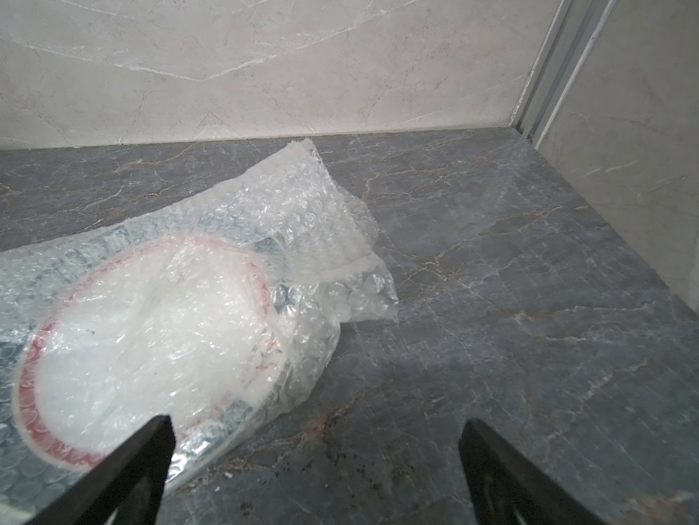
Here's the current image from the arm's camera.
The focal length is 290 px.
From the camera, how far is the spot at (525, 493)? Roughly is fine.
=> Depth: 0.07 m.
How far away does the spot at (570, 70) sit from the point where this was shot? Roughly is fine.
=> Somewhere near 0.37 m.
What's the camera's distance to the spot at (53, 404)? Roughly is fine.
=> It's about 0.15 m away.
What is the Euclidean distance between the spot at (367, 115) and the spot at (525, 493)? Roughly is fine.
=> The distance is about 0.42 m.
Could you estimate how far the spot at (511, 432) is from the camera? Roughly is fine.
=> 0.17 m from the camera.
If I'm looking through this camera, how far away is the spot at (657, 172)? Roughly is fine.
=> Looks like 0.31 m.
